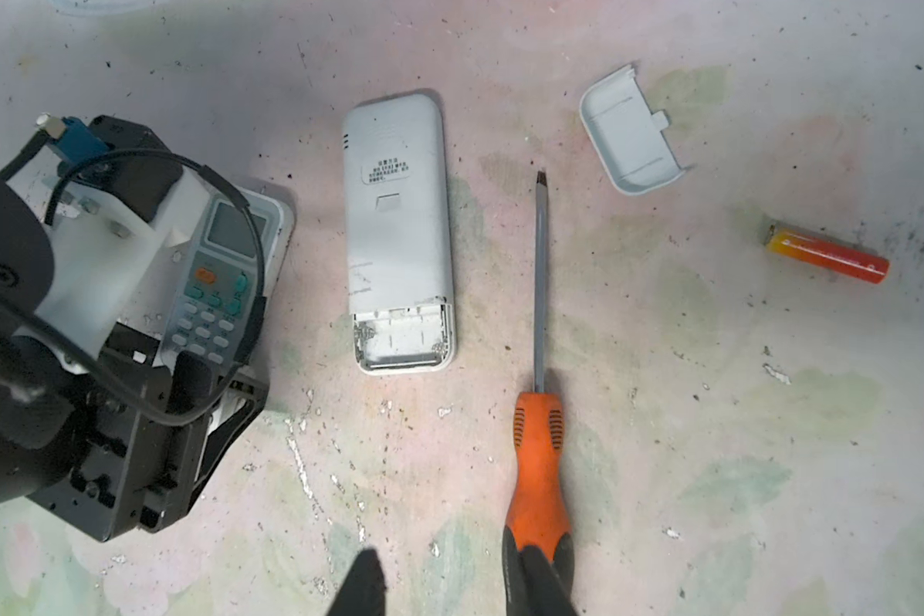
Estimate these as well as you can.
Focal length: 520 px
Prompt: Would nudging the camera leftward bring the cover at (634, 140) closer to the middle of the view?
Response: No.

Prompt: Camera's view: is leftward or rightward the way to push the screwdriver at (538, 353) so it ends up touching the white remote at (399, 240)?
Response: Leftward.

Prompt: To widen the gap between the screwdriver at (538, 353) and the white remote at (399, 240) by moving only the white remote at (399, 240), should it be shoved right or left in the image?
Response: Left.

Prompt: Would the cover at (634, 140) have to move rightward in the picture to reach its centre?
Response: No.

